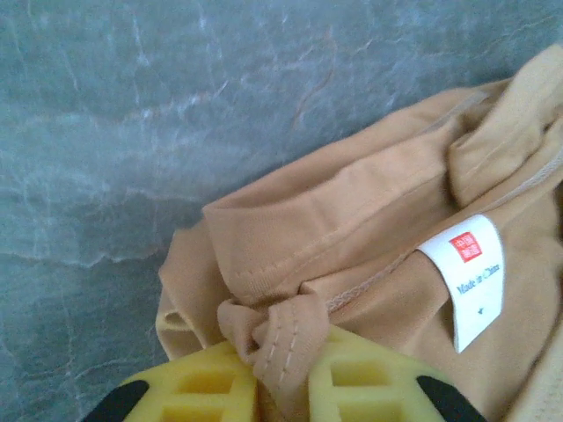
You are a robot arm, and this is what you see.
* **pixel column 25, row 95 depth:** 9.7 cm
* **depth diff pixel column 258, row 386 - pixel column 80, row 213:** -3.9 cm
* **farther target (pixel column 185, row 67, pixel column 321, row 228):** pixel column 185, row 67
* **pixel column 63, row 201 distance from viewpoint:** 10.0 cm
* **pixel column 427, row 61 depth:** 15.6 cm
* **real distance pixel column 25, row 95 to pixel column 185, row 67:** 4.7 cm
